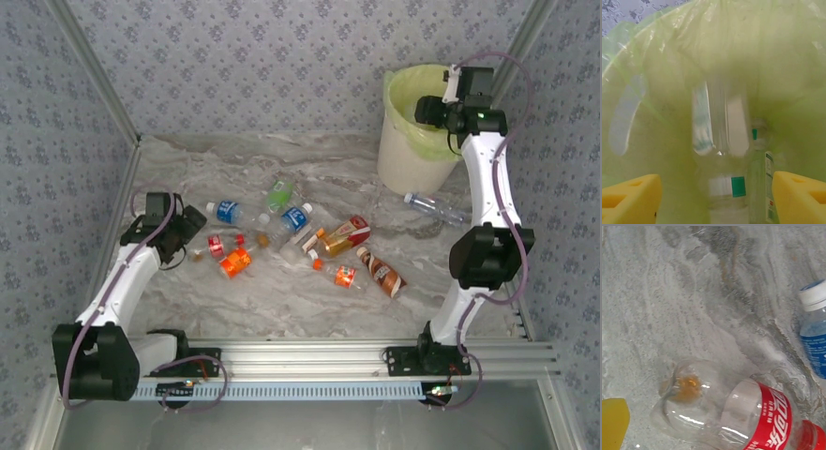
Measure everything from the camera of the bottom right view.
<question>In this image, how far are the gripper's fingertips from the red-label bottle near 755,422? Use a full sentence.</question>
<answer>The red-label bottle near 755,422 sits 7.0 cm from the gripper's fingertips.</answer>
